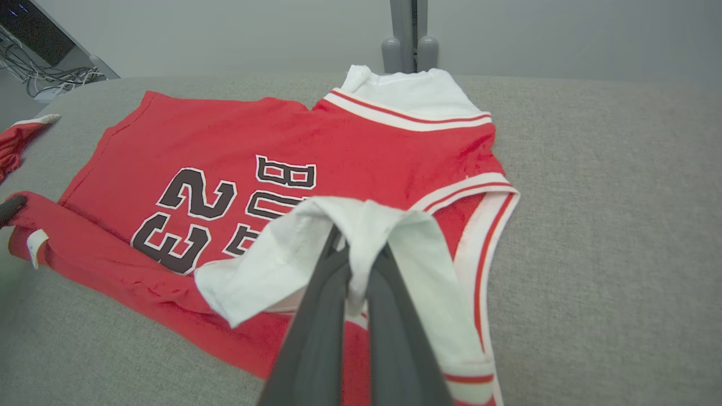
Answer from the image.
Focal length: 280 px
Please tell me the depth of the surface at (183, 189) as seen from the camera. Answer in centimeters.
About 25.5 cm
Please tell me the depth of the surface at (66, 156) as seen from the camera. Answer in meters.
About 0.339 m
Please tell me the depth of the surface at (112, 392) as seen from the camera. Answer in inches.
About 7.1 in
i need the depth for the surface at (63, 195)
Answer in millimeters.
About 286 mm
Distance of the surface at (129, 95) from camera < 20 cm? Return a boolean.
False
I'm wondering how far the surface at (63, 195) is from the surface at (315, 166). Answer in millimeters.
About 290 mm
